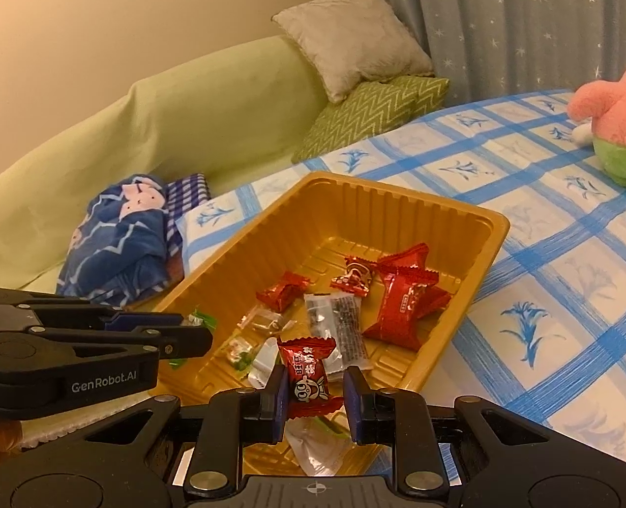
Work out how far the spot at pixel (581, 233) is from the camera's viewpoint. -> 12.7 in.
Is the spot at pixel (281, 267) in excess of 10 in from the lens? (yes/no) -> Yes.
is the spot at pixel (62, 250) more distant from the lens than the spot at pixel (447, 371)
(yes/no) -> Yes.
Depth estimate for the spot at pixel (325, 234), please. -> 15.6 in.
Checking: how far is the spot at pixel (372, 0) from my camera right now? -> 44.4 in.
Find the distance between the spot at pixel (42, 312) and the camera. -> 6.3 in.
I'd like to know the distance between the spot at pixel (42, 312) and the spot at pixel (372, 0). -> 56.4 in.
